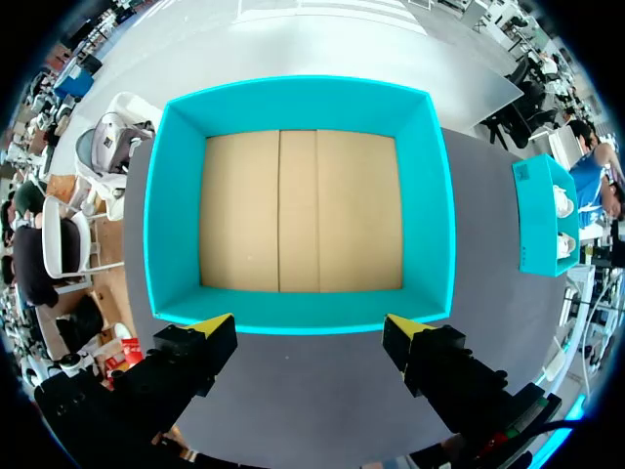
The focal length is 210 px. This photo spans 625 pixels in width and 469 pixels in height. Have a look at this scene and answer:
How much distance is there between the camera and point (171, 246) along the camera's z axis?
246 millimetres

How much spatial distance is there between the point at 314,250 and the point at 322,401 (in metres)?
0.32

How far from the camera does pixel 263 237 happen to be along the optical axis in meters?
0.33

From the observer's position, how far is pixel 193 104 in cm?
21.5

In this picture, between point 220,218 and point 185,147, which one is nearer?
point 185,147

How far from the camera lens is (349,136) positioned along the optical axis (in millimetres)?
330

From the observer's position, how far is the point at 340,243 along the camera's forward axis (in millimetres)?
331

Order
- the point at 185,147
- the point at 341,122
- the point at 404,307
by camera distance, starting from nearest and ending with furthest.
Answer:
1. the point at 404,307
2. the point at 185,147
3. the point at 341,122

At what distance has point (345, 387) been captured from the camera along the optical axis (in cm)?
33.9

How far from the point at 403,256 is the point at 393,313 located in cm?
13.9

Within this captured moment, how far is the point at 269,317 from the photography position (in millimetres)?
226

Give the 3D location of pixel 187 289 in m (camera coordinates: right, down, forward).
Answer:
(-0.198, 0.081, 0.285)

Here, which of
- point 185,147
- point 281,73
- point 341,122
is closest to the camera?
point 185,147

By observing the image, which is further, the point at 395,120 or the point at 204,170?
the point at 204,170

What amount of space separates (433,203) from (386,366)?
1.054 feet

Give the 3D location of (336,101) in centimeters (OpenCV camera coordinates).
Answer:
(3.6, -19.5, 24.4)

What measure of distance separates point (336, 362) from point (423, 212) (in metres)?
0.30

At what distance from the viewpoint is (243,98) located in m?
0.23

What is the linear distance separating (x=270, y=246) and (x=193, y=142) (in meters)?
0.23

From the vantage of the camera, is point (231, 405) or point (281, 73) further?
point (281, 73)

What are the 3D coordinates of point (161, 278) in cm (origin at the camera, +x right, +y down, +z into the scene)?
(-19.7, 5.2, 21.7)

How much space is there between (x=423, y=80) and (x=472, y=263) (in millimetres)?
480

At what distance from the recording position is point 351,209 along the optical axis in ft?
1.09
